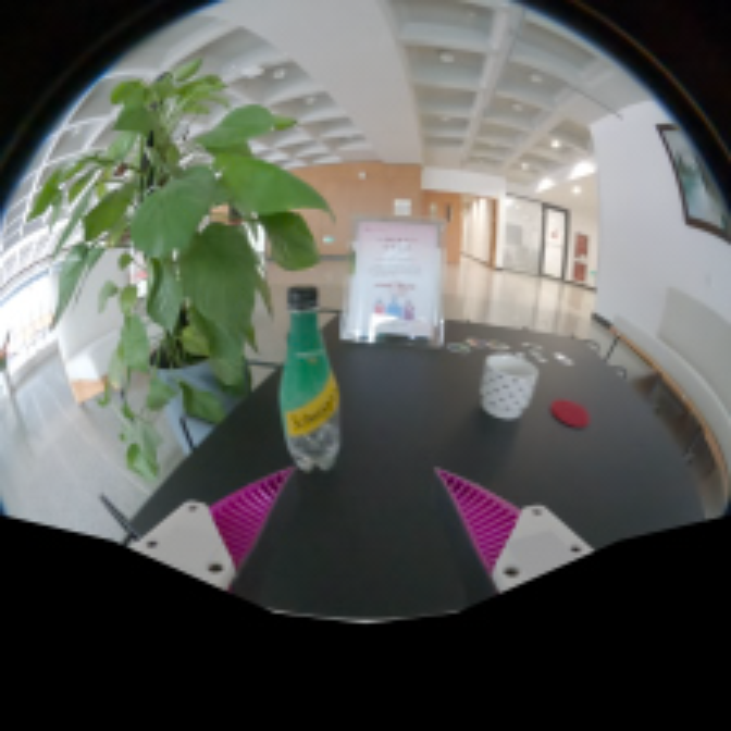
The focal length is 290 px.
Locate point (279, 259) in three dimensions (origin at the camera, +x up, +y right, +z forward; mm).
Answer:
(294, -243, 735)

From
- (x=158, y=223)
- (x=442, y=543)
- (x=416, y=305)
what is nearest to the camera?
(x=442, y=543)

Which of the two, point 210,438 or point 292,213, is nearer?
point 210,438

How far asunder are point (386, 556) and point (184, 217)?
462mm

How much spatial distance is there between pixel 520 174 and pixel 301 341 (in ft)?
27.384

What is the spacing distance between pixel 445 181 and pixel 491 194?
1.327 metres

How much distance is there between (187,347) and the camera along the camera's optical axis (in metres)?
0.572

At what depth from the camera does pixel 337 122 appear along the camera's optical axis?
157.83 inches

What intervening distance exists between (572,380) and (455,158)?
288.91 inches

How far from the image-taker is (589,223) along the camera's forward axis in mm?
5376

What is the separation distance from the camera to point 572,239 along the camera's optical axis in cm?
615.2

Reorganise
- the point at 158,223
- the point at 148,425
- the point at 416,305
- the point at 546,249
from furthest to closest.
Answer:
the point at 546,249 → the point at 416,305 → the point at 148,425 → the point at 158,223

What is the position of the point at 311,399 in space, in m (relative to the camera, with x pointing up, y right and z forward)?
(-0.034, -0.053, 0.274)

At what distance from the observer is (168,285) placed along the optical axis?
437mm

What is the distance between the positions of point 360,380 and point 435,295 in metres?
0.304

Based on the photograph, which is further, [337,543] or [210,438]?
[210,438]

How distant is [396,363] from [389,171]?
7698 mm

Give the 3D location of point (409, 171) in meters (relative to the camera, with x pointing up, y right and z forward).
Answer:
(5.121, 1.155, 6.226)

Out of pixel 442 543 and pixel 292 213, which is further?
pixel 292 213

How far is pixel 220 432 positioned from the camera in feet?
1.208

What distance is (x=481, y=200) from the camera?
6543 millimetres

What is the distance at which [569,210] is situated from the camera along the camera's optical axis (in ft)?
19.241

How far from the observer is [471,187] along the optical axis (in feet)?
20.607
